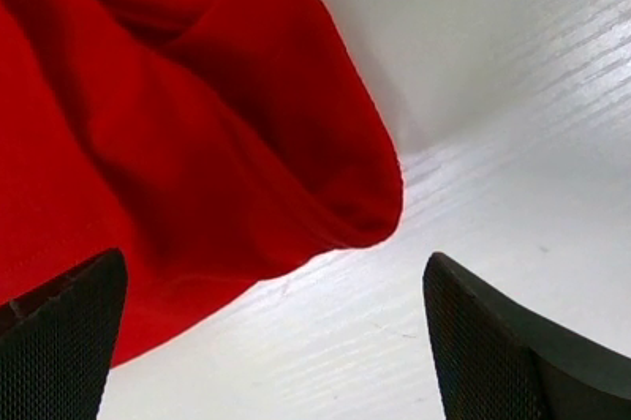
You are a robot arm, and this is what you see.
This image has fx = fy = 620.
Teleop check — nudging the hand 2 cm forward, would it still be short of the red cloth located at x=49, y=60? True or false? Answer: true
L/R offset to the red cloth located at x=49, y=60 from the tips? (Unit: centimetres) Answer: left by 6.0
